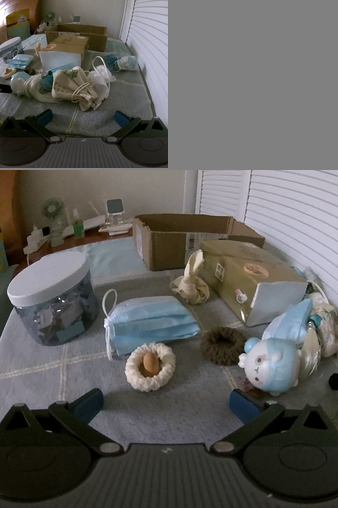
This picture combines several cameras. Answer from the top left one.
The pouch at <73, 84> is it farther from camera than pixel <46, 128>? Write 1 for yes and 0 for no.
1
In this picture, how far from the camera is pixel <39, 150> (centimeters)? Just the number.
4.0
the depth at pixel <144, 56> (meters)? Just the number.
0.259
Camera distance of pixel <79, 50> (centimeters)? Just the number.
19.1
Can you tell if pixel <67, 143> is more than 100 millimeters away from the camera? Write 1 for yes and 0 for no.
0
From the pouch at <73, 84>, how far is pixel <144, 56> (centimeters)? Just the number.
25.8
